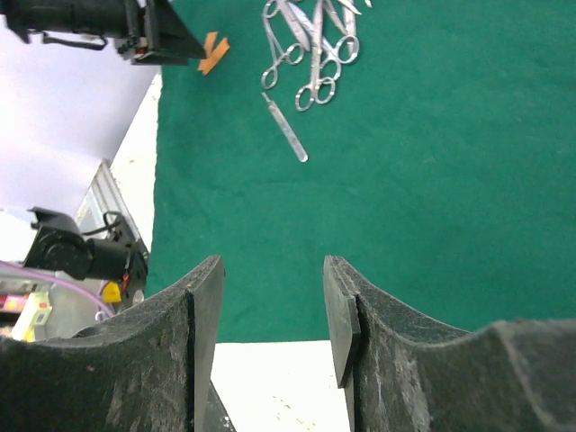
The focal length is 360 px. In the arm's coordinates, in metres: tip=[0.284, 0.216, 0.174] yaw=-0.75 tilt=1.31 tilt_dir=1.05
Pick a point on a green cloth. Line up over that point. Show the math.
Green cloth: at (436, 180)
Where the gripper would land: (414, 295)
Offset right in the image ≈ 0.031 m
Offset up in the image ≈ 0.083 m
Image right, in the arm's axes = (cos(yaw), sin(yaw)) = (cos(-0.75), sin(-0.75)) = (0.732, -0.682)
Image up, in the arm's axes = (-sin(yaw), cos(yaw)) = (0.682, 0.732)
Move = offset right * image right + offset up * image up = 0.031 * (0.732, -0.682) + 0.083 * (0.682, 0.732) = (0.079, 0.040) m
New position = tip + move = (0.284, 0.216) + (0.079, 0.040) = (0.363, 0.256) m
Length of the move = sqrt(0.079^2 + 0.040^2) = 0.089 m
Already lined up (within 0.02 m)? 0.089 >= 0.02, so no
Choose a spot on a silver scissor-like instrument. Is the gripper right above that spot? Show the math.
Silver scissor-like instrument: at (299, 33)
Where the gripper would land: (414, 295)
Offset right in the image ≈ -0.090 m
Offset up in the image ≈ 0.306 m
Image right, in the arm's axes = (cos(yaw), sin(yaw)) = (cos(-0.75), sin(-0.75)) = (0.732, -0.682)
Image up, in the arm's axes = (-sin(yaw), cos(yaw)) = (0.682, 0.732)
Move = offset right * image right + offset up * image up = -0.090 * (0.732, -0.682) + 0.306 * (0.682, 0.732) = (0.143, 0.285) m
New position = tip + move = (0.284, 0.216) + (0.143, 0.285) = (0.427, 0.501) m
Length of the move = sqrt(0.143^2 + 0.285^2) = 0.319 m
Lined up (within 0.02 m)? 0.319 >= 0.02, so no
